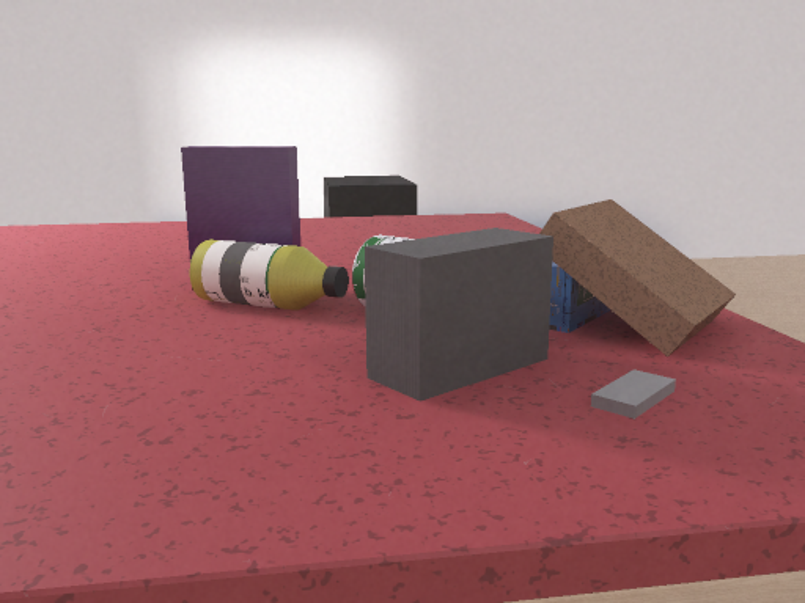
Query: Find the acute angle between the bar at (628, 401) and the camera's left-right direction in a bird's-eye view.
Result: 48 degrees.
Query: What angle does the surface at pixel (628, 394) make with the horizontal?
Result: 1 degree.
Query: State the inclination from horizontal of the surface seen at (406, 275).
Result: 90 degrees.
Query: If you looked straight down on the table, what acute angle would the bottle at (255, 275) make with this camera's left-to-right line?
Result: 24 degrees.
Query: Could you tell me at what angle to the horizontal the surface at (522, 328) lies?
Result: 90 degrees.
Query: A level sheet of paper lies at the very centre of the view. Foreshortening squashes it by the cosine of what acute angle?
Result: 76 degrees.
